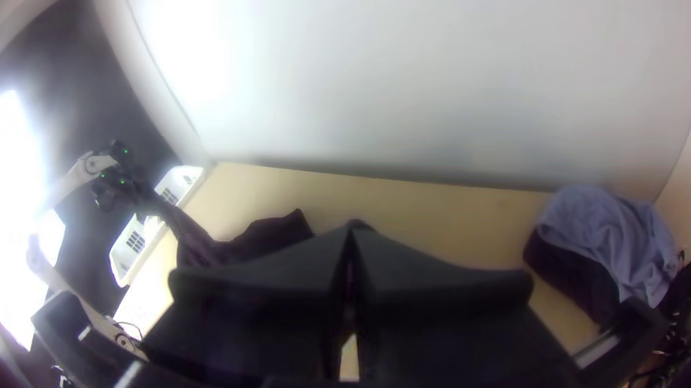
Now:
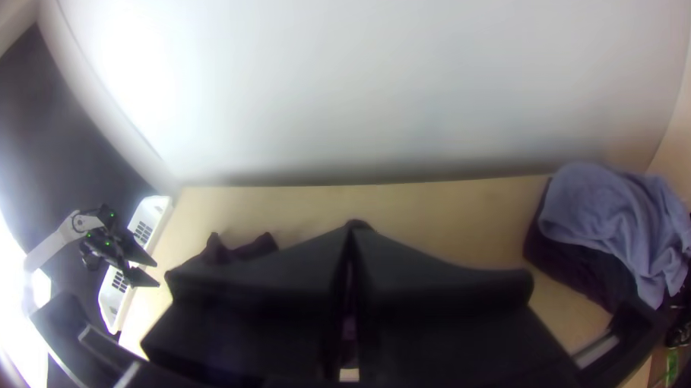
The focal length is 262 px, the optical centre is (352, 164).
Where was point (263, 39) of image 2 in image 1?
[318, 37]
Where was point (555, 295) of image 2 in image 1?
[548, 298]
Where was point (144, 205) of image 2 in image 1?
[172, 173]
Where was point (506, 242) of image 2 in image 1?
[509, 244]
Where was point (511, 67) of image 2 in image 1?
[532, 92]
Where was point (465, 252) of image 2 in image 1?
[472, 248]
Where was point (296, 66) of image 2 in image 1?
[345, 65]
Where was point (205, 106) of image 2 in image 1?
[251, 89]
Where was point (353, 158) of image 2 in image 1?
[382, 156]
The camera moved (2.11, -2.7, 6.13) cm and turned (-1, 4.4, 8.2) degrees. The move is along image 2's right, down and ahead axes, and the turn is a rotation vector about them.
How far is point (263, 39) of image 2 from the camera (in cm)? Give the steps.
Same point in image 1: (318, 37)
Lens distortion: too large to triangulate
Estimated depth: about 44.6 cm
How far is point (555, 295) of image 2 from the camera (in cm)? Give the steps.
Same point in image 1: (548, 298)
Lens distortion: too large to triangulate
Estimated depth: about 25.6 cm
